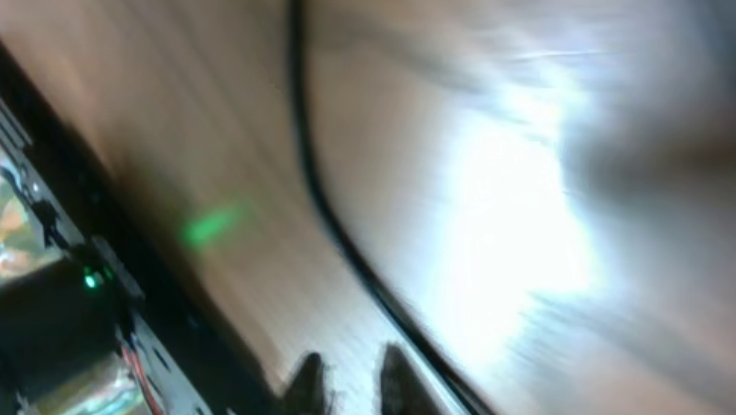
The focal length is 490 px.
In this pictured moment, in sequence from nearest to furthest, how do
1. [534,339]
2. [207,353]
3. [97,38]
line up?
[534,339] < [97,38] < [207,353]

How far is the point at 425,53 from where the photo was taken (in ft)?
0.41

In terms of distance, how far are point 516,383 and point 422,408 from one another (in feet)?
0.29

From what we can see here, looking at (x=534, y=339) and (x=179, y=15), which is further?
(x=179, y=15)

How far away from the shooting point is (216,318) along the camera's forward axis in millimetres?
260

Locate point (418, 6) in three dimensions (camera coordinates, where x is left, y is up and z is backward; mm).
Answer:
(-12, 48, -120)

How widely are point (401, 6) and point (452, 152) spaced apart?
0.04 metres

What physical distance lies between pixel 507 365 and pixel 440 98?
0.259 feet

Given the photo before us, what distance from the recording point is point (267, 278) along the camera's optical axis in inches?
8.29

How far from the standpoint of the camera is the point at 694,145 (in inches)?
3.77

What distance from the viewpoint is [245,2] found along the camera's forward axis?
0.16 meters

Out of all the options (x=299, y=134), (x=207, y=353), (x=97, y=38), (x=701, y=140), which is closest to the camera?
(x=701, y=140)

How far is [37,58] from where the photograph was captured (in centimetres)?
28.5

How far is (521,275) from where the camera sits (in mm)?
130

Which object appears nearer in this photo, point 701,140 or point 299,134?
point 701,140

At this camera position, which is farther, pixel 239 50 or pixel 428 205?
pixel 239 50

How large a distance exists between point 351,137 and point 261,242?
0.07 meters

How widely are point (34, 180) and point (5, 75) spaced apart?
83 mm

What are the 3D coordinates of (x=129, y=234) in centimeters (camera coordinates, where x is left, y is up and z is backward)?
(13.6, -1.6, -27.3)

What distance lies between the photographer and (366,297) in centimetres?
17.3

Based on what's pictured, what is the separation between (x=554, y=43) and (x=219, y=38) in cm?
11.6

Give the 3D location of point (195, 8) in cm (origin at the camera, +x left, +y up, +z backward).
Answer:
(6.2, 7.1, -17.3)

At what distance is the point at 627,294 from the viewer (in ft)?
0.38
